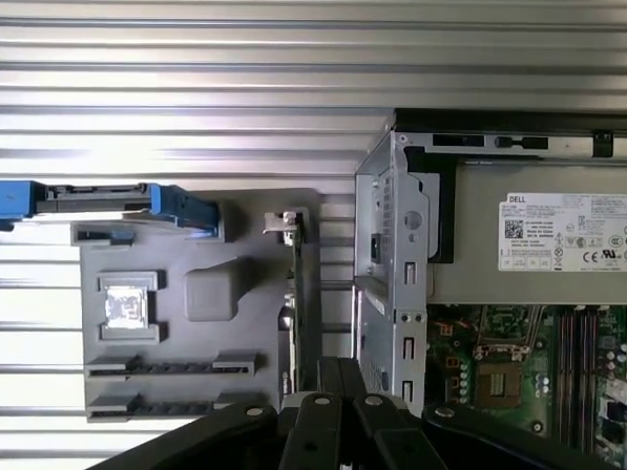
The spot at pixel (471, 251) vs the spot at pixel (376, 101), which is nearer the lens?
the spot at pixel (471, 251)
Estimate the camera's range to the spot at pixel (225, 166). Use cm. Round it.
around 38cm
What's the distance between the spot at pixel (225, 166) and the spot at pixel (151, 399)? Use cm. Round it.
around 22cm
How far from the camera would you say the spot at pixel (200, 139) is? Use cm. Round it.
around 38cm
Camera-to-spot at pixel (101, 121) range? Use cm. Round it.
around 38cm
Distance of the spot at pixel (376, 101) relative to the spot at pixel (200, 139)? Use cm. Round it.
around 16cm
